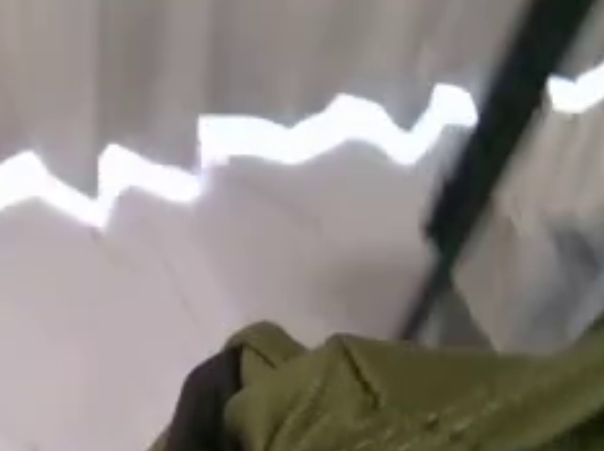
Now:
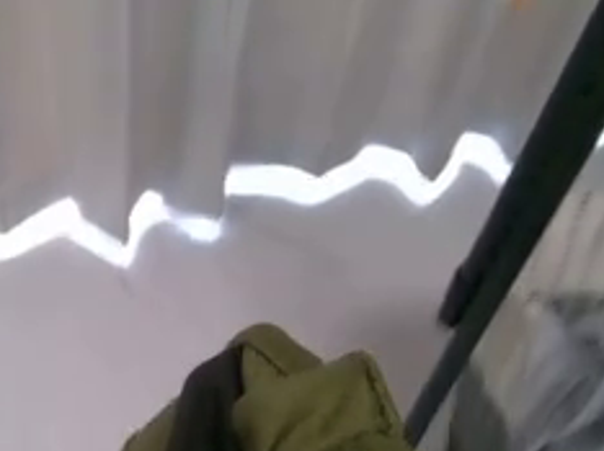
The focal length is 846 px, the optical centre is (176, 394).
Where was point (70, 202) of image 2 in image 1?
[33, 156]
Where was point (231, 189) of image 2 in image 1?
[203, 140]
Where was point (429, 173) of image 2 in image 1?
[405, 124]
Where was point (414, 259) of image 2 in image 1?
[392, 213]
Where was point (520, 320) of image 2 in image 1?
[506, 242]
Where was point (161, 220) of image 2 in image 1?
[134, 177]
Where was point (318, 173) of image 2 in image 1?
[291, 125]
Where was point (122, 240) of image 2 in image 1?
[91, 196]
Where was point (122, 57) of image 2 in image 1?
out of view
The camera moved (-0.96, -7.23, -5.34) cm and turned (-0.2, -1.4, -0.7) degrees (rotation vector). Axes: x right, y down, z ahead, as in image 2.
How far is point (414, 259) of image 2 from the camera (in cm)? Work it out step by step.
Same point in image 1: (392, 213)
Lens distortion: small
Without the rotation = (392, 213) rotated by (0.2, 1.4, 0.7) degrees = (417, 212)
Disparity in y = 212 − 259 = -47 px
Pixels from centre = 212 − 394 = -182 px
Depth = (focal length × move down − pixels from centre × move ahead) / disparity = (846 × (-7.23) − (-182) × (-5.34)) / (-47) = (-6116.58 − 971.88) / (-47) = -7088.46 / (-47) = 150.8 cm
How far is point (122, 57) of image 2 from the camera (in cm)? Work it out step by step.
Same point in image 1: out of view, so can't triangulate
Estimated depth ≈ 114.9 cm
